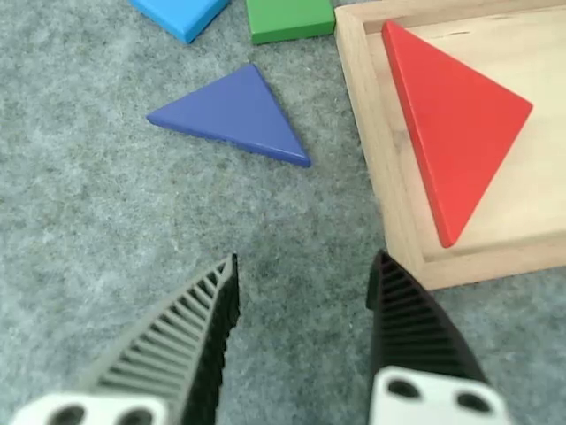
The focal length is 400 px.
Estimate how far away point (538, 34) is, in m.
0.141
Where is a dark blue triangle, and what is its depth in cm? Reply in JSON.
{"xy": [234, 116], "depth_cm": 12.8}
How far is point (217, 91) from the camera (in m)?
0.130
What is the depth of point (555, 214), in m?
0.125
